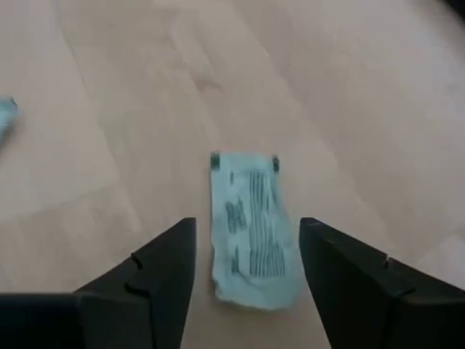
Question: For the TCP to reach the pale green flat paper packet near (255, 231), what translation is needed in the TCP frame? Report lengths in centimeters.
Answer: right: 0.4, down: 0.6 and forward: 1.0

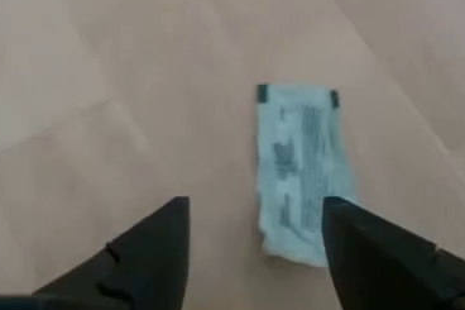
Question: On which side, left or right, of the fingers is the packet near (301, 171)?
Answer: right

